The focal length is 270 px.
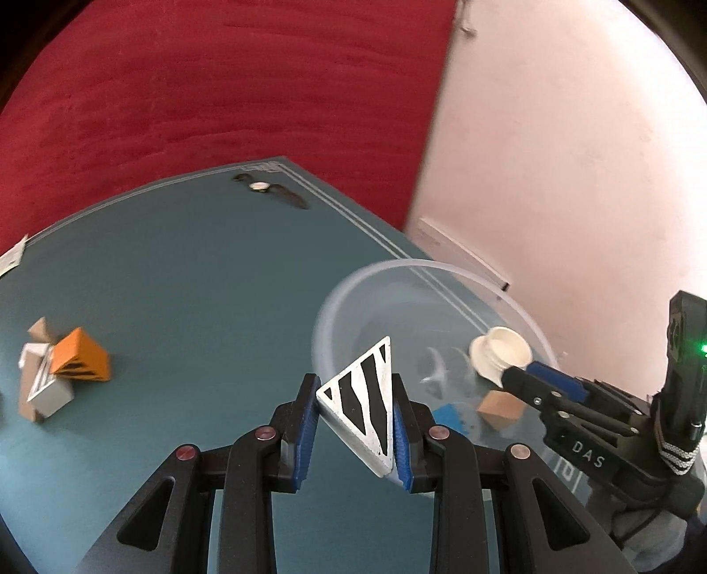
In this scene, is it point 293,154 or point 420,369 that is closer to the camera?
point 420,369

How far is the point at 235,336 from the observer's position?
20.8 centimetres

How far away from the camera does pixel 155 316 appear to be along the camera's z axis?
0.202 m

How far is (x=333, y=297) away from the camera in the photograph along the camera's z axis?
0.212 m

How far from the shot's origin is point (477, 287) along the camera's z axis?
0.886ft

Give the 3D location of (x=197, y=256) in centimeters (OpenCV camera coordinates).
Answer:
(-17.8, -6.0, 26.8)

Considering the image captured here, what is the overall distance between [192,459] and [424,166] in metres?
1.016

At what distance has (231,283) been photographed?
249mm

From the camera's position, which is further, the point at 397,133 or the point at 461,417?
the point at 397,133

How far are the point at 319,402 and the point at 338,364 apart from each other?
8.4cm

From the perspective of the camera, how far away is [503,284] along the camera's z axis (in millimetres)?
746

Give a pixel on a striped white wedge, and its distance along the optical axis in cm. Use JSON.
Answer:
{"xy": [365, 404], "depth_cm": 9.7}

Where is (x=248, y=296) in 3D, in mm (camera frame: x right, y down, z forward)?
(-99, -12, 241)

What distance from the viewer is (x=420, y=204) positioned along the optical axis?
93.7 cm

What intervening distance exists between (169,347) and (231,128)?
0.497 meters

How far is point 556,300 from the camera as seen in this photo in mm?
629

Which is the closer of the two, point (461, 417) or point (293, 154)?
point (461, 417)

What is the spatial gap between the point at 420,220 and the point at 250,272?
825 mm
